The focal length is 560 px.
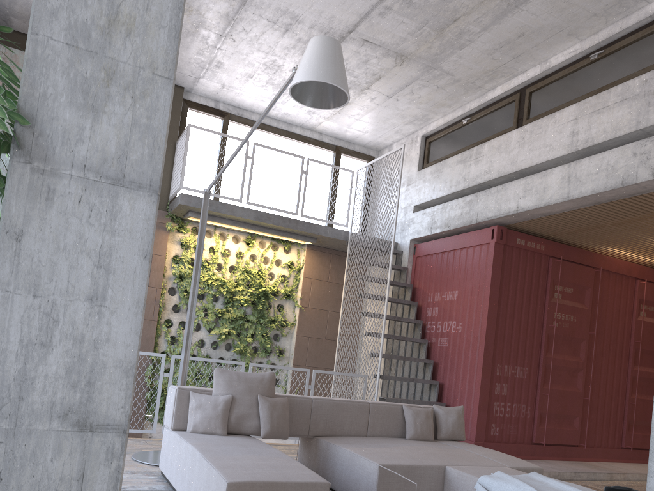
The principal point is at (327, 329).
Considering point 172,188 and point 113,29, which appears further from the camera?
point 172,188

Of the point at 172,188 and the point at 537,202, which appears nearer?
the point at 537,202

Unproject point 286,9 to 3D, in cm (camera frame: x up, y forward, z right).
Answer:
(371, 648, -47)

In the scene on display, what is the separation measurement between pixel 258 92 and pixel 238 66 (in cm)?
75

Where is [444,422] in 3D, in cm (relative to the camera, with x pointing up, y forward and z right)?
(-93, 568, 119)

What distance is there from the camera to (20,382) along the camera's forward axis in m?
1.55

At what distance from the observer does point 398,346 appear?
29.7 feet

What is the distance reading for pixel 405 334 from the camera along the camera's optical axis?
29.3 feet

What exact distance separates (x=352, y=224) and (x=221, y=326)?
2.66 metres

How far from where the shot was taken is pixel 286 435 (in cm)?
480

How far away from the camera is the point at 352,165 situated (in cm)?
1024

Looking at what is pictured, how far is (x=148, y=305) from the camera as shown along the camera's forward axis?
27.9 feet

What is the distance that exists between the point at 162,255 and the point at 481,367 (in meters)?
5.00

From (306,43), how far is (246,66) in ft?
3.75

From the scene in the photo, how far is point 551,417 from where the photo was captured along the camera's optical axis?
26.1ft

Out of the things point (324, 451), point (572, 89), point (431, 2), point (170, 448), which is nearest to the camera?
point (170, 448)

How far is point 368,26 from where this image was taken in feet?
21.8

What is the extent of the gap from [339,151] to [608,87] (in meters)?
4.92

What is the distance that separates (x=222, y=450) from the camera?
3885 millimetres

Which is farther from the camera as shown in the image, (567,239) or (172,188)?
(172,188)

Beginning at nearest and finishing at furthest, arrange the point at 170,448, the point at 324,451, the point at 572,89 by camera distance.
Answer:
the point at 170,448 → the point at 324,451 → the point at 572,89

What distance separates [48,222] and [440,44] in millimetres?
6508

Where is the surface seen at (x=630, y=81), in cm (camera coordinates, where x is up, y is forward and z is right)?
(257, 580, 314)
